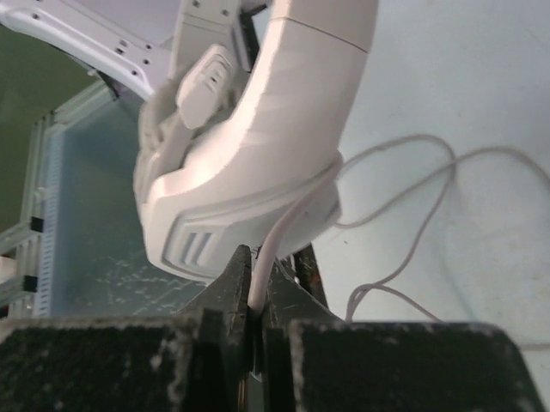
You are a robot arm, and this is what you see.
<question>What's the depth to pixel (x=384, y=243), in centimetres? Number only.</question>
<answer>41.1</answer>
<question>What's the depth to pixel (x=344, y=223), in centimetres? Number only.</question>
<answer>43.9</answer>
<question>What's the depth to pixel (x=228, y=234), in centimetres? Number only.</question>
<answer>16.2</answer>
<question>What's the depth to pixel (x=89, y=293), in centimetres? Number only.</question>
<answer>58.9</answer>
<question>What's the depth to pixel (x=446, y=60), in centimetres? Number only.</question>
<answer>44.8</answer>
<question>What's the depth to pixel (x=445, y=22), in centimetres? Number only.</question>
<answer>46.5</answer>
